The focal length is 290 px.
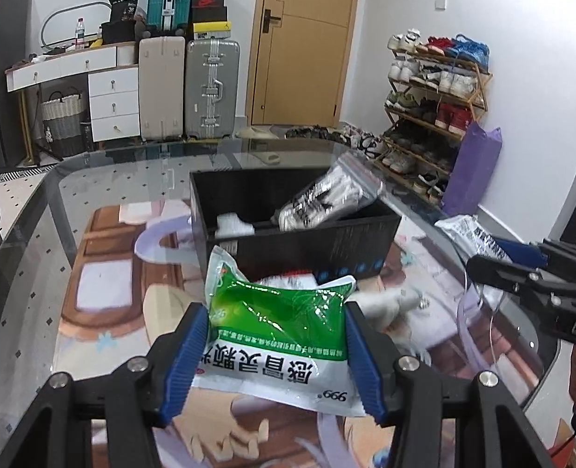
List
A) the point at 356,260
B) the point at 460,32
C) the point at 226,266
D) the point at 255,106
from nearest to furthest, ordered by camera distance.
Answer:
1. the point at 226,266
2. the point at 356,260
3. the point at 460,32
4. the point at 255,106

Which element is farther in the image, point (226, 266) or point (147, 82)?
point (147, 82)

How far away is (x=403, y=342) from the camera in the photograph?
221 mm

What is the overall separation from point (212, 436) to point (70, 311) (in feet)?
0.53

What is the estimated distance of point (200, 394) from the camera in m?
0.16

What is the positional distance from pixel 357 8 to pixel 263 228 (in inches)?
108.48

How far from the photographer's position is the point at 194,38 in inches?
57.81

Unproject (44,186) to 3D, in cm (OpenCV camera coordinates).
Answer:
(-44.3, -8.7, 37.7)

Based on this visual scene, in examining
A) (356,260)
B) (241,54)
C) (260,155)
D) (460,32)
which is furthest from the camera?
(241,54)

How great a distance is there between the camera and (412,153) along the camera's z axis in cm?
163.7

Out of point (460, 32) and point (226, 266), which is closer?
point (226, 266)

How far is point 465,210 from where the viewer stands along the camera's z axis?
140.1cm

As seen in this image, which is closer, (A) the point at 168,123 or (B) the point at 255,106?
(A) the point at 168,123

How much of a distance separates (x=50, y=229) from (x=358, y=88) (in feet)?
8.63

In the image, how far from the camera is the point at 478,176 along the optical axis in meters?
1.26

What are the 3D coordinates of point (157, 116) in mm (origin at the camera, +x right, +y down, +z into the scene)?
(-850, -772, 1619)

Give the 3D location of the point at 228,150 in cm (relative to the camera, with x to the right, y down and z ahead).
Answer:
(-12.8, -18.3, 59.4)

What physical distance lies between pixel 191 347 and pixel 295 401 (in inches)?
1.88

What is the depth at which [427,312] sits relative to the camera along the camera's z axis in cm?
25.5

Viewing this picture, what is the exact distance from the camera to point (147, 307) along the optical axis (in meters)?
0.21

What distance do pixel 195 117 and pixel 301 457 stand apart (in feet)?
6.30

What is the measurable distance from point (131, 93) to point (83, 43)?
0.52 metres

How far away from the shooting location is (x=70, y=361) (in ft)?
0.50
